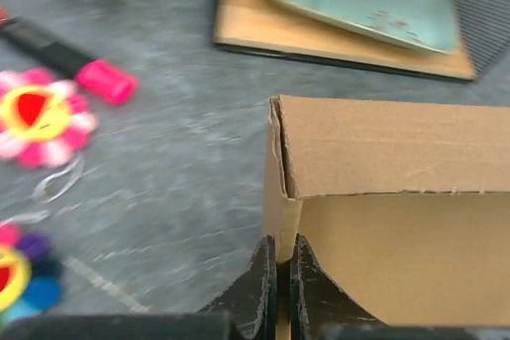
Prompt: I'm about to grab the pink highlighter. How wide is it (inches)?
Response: 0.9 in

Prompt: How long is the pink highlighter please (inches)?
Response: 4.3 in

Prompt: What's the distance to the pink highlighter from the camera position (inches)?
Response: 11.4 in

